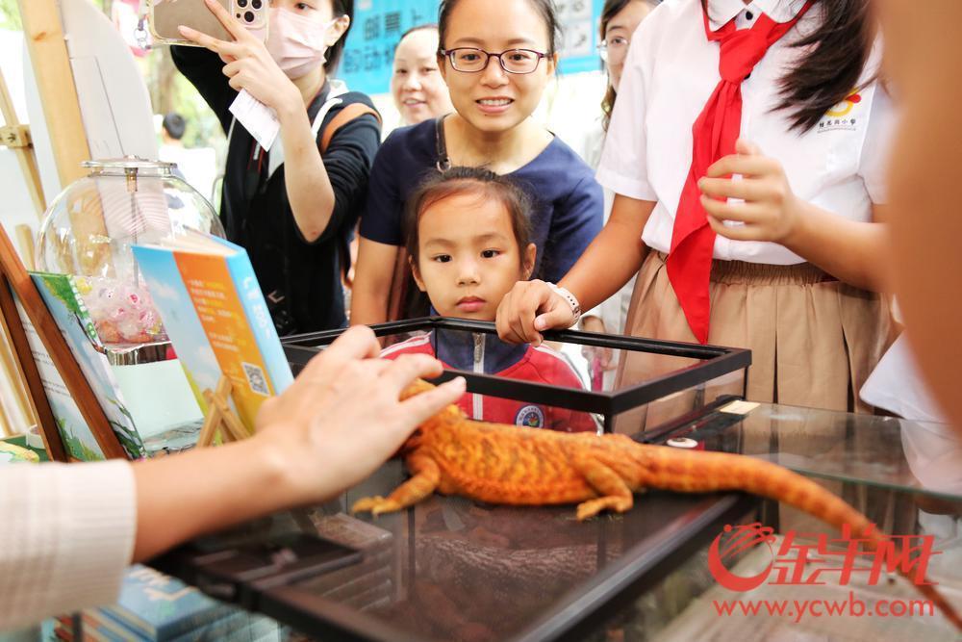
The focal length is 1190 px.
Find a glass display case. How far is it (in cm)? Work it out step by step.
Position in the image: (563, 374)
Endpoints: (282, 340), (744, 390)
Size in the image = √((744 − 282)² + (390 − 340)²) = 465 px
Actual size ≈ 46.8 cm
Distance from the camera = focal length × actual size ÷ size in the image = 1190 × 46.8 ÷ 465 = 119.8 cm
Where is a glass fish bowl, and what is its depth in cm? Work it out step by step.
Position in the image: (112, 236)
Endpoints: (102, 342), (142, 161)
Size in the image = √((142 − 102)² + (342 − 161)²) = 185 px
Actual size ≈ 22.3 cm
Distance from the camera = focal length × actual size ÷ size in the image = 1190 × 22.3 ÷ 185 = 143.4 cm
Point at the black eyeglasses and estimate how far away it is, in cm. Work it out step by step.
Position in the image: (483, 57)
Endpoints: (439, 52), (546, 57)
Size in the image = √((546 − 439)² + (57 − 52)²) = 107 px
Actual size ≈ 15.9 cm
Distance from the camera = focal length × actual size ÷ size in the image = 1190 × 15.9 ÷ 107 = 176.8 cm
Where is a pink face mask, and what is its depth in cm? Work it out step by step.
Position in the image: (296, 42)
Endpoints: (274, 9), (314, 68)
Size in the image = √((314 − 274)² + (68 − 9)²) = 71 px
Actual size ≈ 10.9 cm
Distance from the camera = focal length × actual size ÷ size in the image = 1190 × 10.9 ÷ 71 = 182.7 cm
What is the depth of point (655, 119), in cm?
152.2
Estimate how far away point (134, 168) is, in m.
1.418
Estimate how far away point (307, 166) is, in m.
1.708
